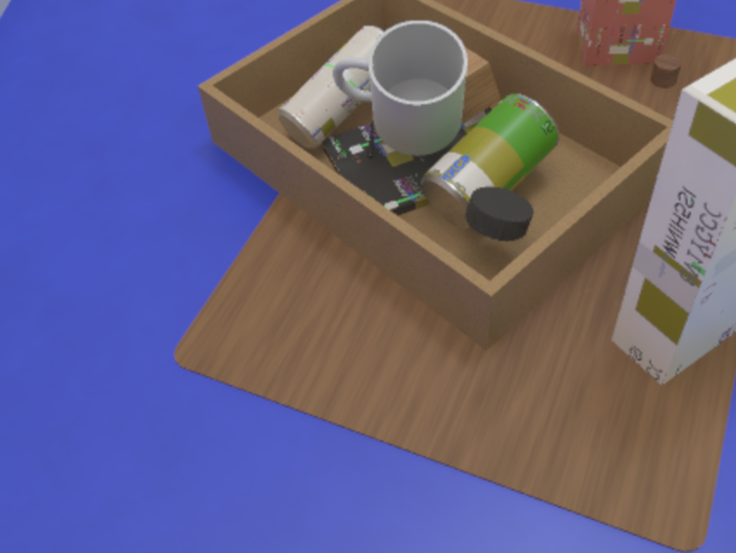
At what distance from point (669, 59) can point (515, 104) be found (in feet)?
0.770

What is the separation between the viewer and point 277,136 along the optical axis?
0.772 metres

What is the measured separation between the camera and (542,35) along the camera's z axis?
0.965 meters

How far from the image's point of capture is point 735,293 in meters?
0.631

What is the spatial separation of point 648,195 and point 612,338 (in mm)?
162

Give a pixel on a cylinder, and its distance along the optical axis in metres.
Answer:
[665, 70], 0.877 metres

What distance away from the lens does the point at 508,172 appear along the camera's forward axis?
29.35 inches

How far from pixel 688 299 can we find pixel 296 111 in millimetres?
408

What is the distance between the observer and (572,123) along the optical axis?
2.739ft

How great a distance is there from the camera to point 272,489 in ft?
2.097

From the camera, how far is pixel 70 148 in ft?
2.939

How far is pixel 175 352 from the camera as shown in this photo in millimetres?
719

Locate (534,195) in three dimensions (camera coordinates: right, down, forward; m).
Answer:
(0.159, -0.078, 0.805)

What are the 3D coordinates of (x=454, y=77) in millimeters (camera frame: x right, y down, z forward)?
(80, -184, 771)

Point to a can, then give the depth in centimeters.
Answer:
[322,96], 81.9 centimeters

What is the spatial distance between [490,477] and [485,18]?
58.3 centimetres
